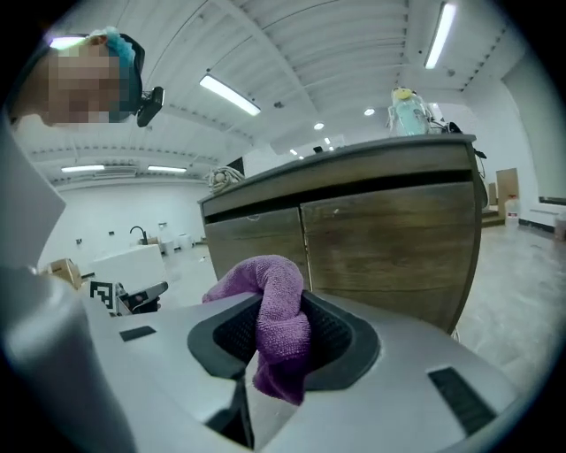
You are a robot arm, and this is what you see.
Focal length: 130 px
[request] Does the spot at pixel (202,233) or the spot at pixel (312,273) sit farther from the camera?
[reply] spot at pixel (202,233)
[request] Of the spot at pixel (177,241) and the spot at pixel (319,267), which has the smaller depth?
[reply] spot at pixel (319,267)
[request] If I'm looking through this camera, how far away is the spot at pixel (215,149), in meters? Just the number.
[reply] 3.48
